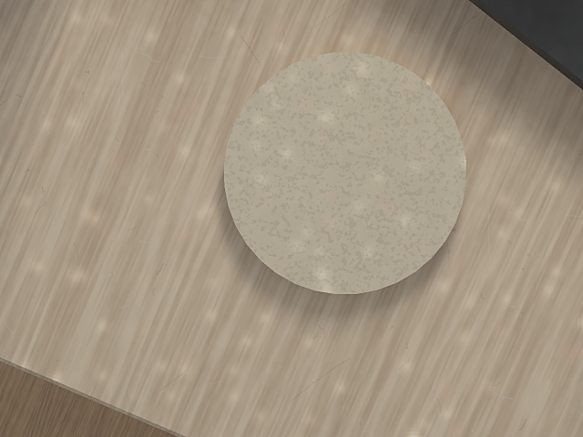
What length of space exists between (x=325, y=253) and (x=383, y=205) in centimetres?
3.0

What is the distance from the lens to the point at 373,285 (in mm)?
427

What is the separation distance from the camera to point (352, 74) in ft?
1.386

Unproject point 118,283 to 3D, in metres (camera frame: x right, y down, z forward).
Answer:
(-0.070, 0.026, 0.432)

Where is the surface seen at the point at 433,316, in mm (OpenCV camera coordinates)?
(58, 40, 431)

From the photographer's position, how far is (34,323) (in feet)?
1.420

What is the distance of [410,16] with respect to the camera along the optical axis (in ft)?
1.395

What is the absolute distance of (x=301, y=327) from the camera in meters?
0.432

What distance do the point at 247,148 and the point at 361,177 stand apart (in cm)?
4.7

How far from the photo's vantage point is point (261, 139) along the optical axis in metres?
0.424

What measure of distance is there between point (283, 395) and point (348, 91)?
0.414 feet

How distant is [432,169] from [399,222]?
0.98 inches

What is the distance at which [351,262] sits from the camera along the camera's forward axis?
1.399 feet

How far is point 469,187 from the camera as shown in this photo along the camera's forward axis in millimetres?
428

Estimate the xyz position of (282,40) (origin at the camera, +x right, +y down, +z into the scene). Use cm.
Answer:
(-0.3, -7.2, 42.6)

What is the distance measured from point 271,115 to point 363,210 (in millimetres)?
53

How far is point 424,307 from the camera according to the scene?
431 millimetres

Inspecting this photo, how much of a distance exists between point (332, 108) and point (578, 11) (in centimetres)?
10.3
